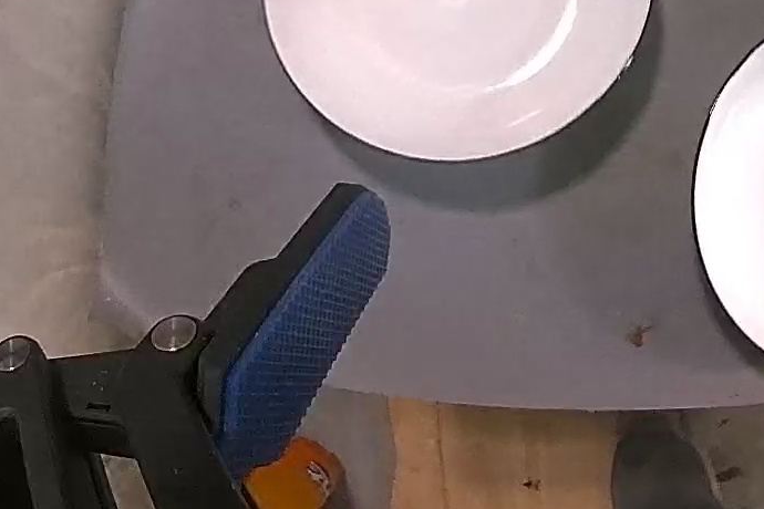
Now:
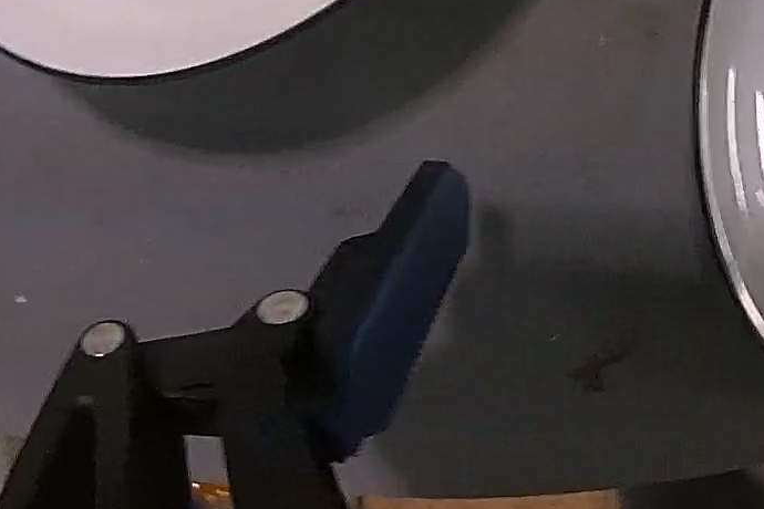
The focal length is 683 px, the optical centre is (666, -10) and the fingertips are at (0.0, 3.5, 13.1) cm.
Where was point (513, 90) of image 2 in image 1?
[605, 187]
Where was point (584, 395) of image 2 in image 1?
[632, 348]
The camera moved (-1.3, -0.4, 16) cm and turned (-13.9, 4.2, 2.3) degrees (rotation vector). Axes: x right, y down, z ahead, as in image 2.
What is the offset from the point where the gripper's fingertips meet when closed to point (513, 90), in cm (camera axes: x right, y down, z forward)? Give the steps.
Same point in image 1: (605, 187)
Lens distortion: too large to triangulate
Depth ≈ 13.9 cm
Right of the camera = (x - centre x) × depth / focal length = (513 - 666) × 13.9 / 683 = -3.1 cm
Down from the camera = (y - centre y) × depth / focal length = (90 - (-10)) × 13.9 / 683 = 2.0 cm
From the fingertips = (right, down, depth) - fingertips = (-3.1, 2.0, 13.9) - (0.0, 3.5, 13.1) = (-3.1, -1.5, 0.8) cm
Between the fingers? maybe
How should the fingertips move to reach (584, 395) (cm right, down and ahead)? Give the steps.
Same point in image 1: (632, 348)
Lens distortion: noticeable, but triangulation still works here
Corrected for the turn = (632, 348) rotated by (13.9, -4.2, -2.3) degrees = (597, 160)
Parallax in y = 160 - 395 = -235 px
Pixels from centre = 160 - (-10) = 170 px
Depth = (focal length × move down - pixels from centre × move ahead) / parallax = (683 × (-0.4) - 170 × 16) / (-235) = (-273.2 - 2720) / (-235) = -2993.2 / (-235) = 12.7 cm
Right of the camera ≈ -1.8 cm
Down from the camera ≈ 8.7 cm
From the fingertips = (right, down, depth) - fingertips = (-1.8, 8.7, 12.7) - (0.0, 3.5, 13.1) = (-1.8, 5.2, -0.4) cm
Between the fingers? no
